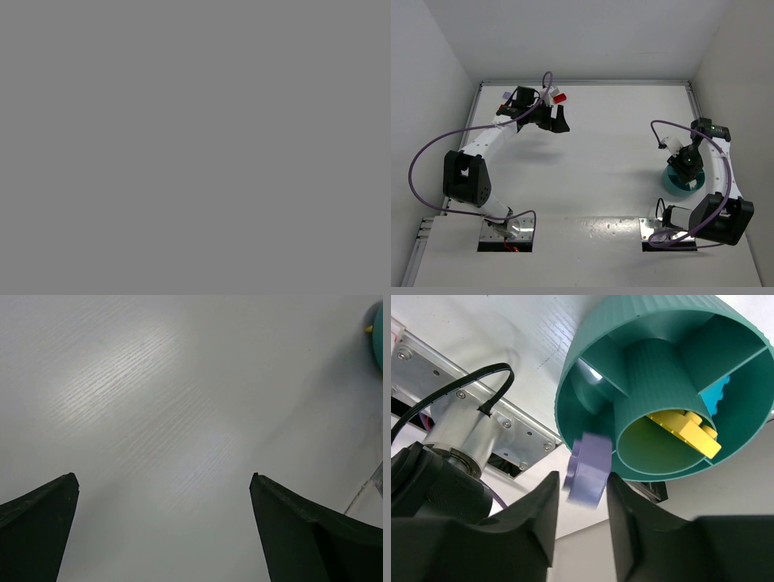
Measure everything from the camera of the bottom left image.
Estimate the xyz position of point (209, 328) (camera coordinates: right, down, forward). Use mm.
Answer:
(21, -129, 357)

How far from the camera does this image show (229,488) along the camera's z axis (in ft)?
1.212

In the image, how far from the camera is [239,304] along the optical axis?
1.237 ft

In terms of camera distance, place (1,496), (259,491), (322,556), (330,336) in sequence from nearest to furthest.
1. (322,556)
2. (259,491)
3. (1,496)
4. (330,336)

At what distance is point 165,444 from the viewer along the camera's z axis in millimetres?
329

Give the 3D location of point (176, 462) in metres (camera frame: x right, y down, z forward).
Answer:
(-0.017, 0.026, 0.336)

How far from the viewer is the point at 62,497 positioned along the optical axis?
129 mm

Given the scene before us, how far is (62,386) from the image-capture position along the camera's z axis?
0.280 m

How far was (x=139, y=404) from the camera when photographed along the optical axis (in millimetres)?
316

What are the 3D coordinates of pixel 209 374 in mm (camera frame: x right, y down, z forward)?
(21, -75, 357)

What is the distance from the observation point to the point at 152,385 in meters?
0.322

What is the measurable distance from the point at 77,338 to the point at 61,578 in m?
0.230

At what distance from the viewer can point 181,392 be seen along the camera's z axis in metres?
0.339

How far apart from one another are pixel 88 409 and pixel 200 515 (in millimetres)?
173

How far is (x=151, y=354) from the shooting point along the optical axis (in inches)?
12.69

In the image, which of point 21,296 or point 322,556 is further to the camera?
point 21,296

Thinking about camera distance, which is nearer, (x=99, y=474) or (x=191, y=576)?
(x=99, y=474)

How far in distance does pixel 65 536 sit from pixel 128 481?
17.8 cm

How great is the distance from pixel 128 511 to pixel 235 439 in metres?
0.154

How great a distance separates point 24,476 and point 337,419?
16.75 inches

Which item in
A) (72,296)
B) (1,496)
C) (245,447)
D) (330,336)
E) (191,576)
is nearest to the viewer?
(1,496)

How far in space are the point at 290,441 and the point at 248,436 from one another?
7.1 centimetres

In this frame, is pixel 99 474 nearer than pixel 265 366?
Yes
